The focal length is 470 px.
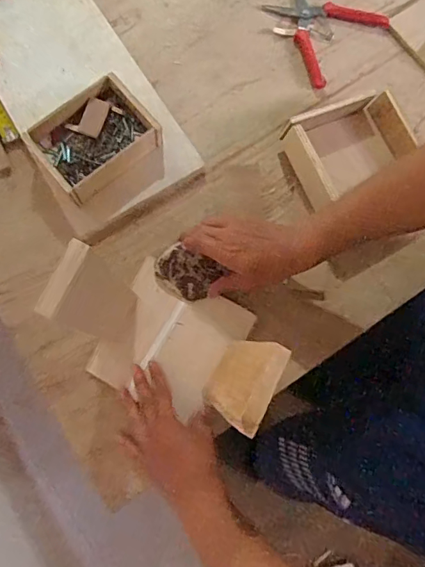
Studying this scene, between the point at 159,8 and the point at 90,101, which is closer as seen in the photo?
the point at 90,101

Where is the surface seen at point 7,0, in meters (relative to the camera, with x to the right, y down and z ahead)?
(-0.301, -0.414, 0.635)

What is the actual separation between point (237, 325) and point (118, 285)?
0.519 feet

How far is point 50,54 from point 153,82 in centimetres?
15.5

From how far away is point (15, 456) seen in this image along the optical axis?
1.005 metres

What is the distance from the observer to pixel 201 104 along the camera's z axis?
64.3cm

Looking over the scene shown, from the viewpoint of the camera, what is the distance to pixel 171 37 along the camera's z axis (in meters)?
0.657

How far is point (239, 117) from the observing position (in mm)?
643

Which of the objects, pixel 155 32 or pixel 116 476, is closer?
pixel 116 476

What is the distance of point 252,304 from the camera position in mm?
595

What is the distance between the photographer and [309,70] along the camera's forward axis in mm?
663

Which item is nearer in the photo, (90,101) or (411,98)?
(90,101)

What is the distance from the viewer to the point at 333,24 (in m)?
0.672

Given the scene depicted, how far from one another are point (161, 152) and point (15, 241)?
22.4 centimetres

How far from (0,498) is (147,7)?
3.106ft

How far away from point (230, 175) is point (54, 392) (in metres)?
0.358

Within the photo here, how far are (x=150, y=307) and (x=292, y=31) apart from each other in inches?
18.01

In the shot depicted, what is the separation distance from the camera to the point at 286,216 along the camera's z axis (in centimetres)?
62.0

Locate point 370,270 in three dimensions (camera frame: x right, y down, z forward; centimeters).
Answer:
(20.3, -1.9, 61.2)

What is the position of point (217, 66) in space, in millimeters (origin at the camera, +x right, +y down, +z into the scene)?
(7, -318, 657)

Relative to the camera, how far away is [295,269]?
0.537m
